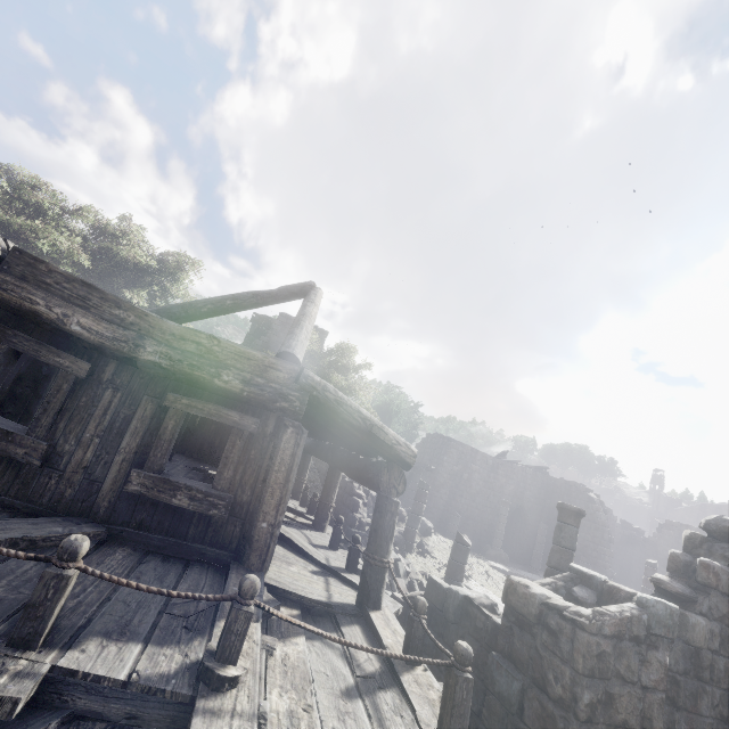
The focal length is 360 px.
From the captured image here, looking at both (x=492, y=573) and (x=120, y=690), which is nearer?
(x=120, y=690)

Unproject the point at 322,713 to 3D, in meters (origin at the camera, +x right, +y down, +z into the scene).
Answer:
(-0.39, 3.24, 3.38)

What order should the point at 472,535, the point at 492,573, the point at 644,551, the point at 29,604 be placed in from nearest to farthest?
1. the point at 29,604
2. the point at 492,573
3. the point at 472,535
4. the point at 644,551

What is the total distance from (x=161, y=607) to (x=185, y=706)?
116 cm

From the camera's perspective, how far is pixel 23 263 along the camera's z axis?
200 inches

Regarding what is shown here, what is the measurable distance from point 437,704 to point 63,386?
19.6ft

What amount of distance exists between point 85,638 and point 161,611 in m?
0.80

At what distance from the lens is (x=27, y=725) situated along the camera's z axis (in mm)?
2447

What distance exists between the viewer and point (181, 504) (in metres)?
5.00

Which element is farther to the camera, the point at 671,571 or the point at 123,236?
the point at 123,236

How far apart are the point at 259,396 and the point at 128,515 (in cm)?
228

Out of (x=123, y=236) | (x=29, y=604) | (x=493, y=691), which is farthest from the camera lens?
(x=123, y=236)

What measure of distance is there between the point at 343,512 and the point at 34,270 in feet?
38.0

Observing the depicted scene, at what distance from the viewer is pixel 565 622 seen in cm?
452

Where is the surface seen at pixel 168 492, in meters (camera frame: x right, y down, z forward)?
(-2.68, 1.75, 4.97)

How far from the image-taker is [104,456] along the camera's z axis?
493cm

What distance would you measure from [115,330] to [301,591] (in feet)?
15.3

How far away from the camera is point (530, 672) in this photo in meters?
4.66

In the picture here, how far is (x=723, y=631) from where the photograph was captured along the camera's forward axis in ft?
17.9

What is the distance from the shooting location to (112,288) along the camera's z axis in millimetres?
19125

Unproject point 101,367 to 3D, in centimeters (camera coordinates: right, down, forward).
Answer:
(-371, 4, 516)

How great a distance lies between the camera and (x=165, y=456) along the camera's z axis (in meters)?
5.09

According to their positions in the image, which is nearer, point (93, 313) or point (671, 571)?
point (93, 313)
